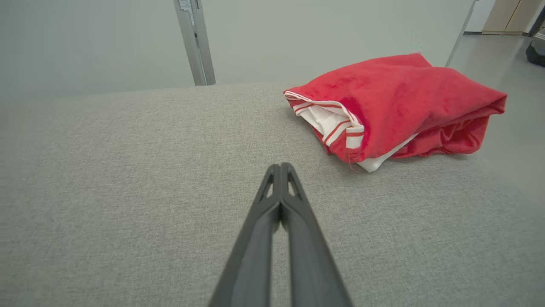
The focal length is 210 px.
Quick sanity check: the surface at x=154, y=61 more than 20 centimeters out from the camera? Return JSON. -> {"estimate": true}
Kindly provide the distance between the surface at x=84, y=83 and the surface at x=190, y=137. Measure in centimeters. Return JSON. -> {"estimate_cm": 60}
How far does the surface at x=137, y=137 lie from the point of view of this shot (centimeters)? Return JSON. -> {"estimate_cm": 27}
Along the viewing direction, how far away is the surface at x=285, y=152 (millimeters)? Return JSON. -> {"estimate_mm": 248}
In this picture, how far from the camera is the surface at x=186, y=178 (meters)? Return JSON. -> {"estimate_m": 0.22}
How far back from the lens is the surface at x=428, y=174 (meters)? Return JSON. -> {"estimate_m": 0.23}
